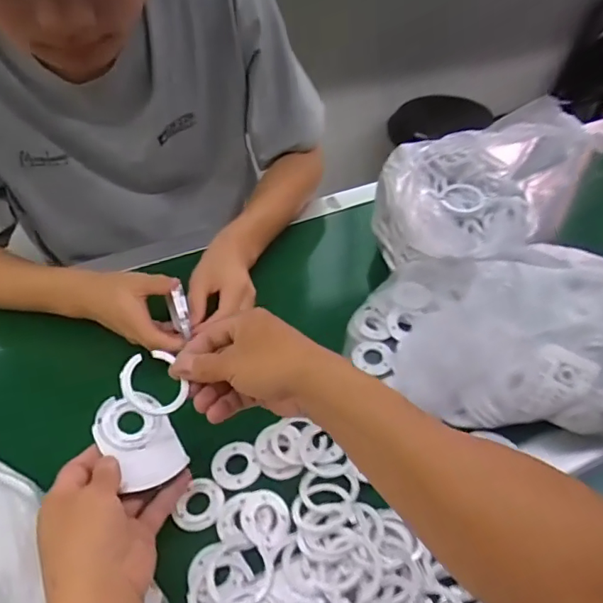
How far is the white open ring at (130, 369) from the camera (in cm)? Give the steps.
Edges: (119, 384), (189, 384)
True size ~ 5.3 cm
Size in pixels = 189 - 119 = 70 px
Focal length ~ 510 px
Depth = focal length * true size / size in pixels = 510 * 5.3 / 70 = 38.6 cm
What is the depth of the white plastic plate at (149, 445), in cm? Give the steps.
Edges: (111, 397), (157, 488)
True size ~ 8.4 cm
Size in pixels = sqrt((157 - 111)**2 + (488 - 397)**2) = 102 px
Depth = focal length * true size / size in pixels = 510 * 8.4 / 102 = 42.0 cm
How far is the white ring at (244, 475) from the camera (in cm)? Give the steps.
Edges: (210, 467), (260, 467)
True size ~ 4.5 cm
Size in pixels = 260 - 210 = 50 px
Depth = focal length * true size / size in pixels = 510 * 4.5 / 50 = 45.9 cm
